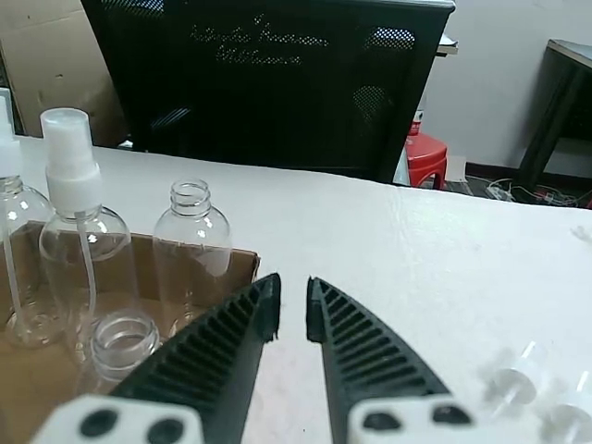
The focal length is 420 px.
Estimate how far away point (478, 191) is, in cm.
228.7
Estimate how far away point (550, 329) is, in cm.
33.4
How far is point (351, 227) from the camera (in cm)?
42.4
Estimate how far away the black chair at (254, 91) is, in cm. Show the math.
Physical size ≈ 46.5 cm
Edge pixels: (116, 91), (423, 91)
Apparent size = 423 - 116 = 307 px
Distance = focal length · physical size / apparent size = 420 · 46.5 / 307 = 63.6 cm
